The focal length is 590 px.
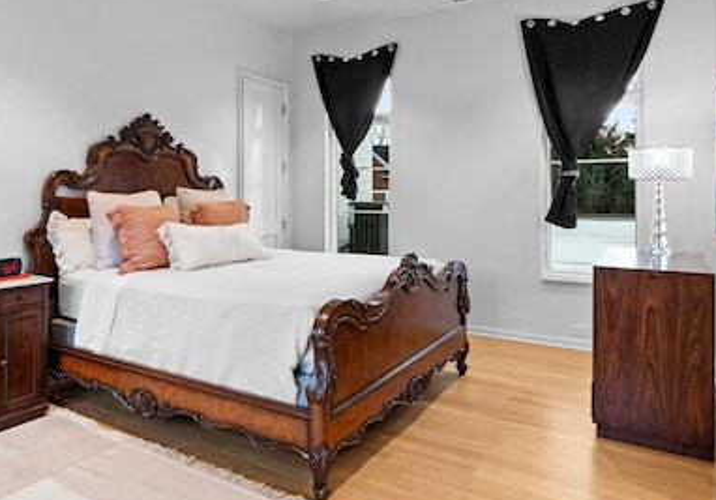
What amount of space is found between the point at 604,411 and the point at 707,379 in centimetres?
48

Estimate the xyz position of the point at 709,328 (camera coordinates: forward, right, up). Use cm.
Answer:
(303, 157, -34)

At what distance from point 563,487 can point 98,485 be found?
6.44ft

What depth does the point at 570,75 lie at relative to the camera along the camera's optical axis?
4.80 meters

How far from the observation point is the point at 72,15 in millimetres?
3482

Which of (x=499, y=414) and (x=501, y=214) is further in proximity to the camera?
(x=501, y=214)

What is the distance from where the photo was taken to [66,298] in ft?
10.9

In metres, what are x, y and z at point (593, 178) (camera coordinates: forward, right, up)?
(4.99, 1.81, 0.58)

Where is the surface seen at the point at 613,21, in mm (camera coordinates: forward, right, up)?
(4649, 1877, 1723)

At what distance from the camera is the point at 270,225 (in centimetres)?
576

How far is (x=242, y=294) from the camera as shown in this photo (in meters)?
2.73

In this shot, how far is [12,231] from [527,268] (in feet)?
12.7

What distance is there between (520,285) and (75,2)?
13.1ft

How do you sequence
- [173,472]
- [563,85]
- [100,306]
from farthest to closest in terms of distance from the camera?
[563,85] > [100,306] > [173,472]

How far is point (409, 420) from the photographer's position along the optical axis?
3.40 metres

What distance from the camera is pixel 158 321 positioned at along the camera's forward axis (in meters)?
2.87

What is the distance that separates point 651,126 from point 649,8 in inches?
33.5

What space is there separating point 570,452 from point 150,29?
3.77m

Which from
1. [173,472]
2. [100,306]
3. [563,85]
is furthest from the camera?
[563,85]

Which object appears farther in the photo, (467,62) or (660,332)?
(467,62)

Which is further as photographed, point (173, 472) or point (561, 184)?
point (561, 184)

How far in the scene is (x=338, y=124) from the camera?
5.76 m

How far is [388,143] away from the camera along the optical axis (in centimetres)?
565
